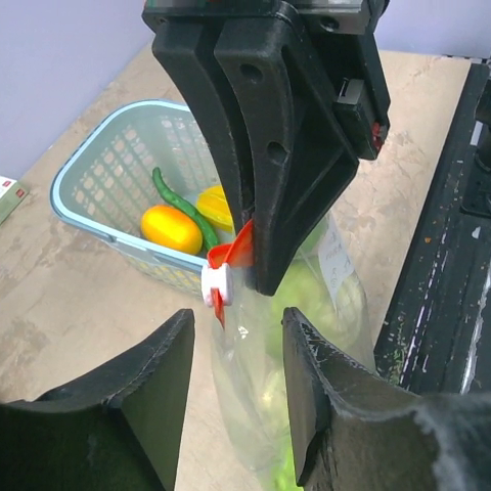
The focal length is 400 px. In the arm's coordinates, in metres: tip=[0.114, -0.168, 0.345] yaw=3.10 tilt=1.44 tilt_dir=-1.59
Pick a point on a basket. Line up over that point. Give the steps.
Basket: pixel (103, 189)
Going straight down, the gripper lands at: (310, 448)
Gap right in the picture ~ -0.233 m
Gap up in the picture ~ 0.294 m
Picture right, in the arm's axes = (cos(yaw), sin(yaw)) = (cos(3.10), sin(3.10)) = (-0.999, 0.042)
Picture up, in the arm's axes = (-sin(yaw), cos(yaw)) = (-0.042, -0.999)
Move = gap right * picture right + gap up * picture up = -0.233 * (-0.999, 0.042) + 0.294 * (-0.042, -0.999) = (0.220, -0.303) m
New position = tip + move = (0.114, -0.168) + (0.220, -0.303) = (0.334, -0.471) m
Distance to move = sqrt(0.220**2 + (-0.303)**2) = 0.374 m
Lined up to begin with (within 0.02 m)? 0.374 >= 0.02, so no
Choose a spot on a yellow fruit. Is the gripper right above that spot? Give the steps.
Yellow fruit: pixel (167, 227)
Going straight down, the gripper lands at: (310, 448)
Gap right in the picture ~ -0.162 m
Gap up in the picture ~ 0.259 m
Picture right, in the arm's axes = (cos(yaw), sin(yaw)) = (cos(3.10), sin(3.10)) = (-0.999, 0.042)
Picture up, in the arm's axes = (-sin(yaw), cos(yaw)) = (-0.042, -0.999)
Move = gap right * picture right + gap up * picture up = -0.162 * (-0.999, 0.042) + 0.259 * (-0.042, -0.999) = (0.151, -0.266) m
New position = tip + move = (0.114, -0.168) + (0.151, -0.266) = (0.265, -0.434) m
Distance to move = sqrt(0.151**2 + (-0.266)**2) = 0.306 m
Lined up (within 0.02 m)? 0.306 >= 0.02, so no
